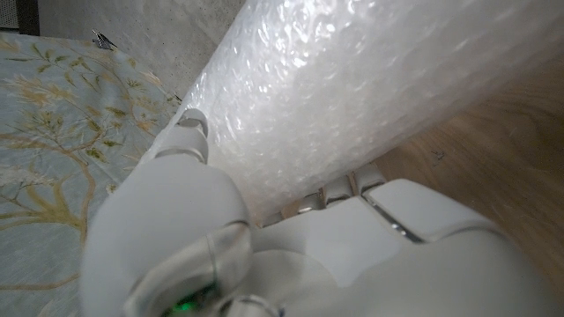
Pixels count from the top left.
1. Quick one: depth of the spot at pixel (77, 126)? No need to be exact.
That's 44 centimetres.
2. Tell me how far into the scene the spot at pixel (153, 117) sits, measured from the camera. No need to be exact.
Maybe 64 centimetres.
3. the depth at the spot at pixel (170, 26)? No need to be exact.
I'd estimate 84 centimetres.
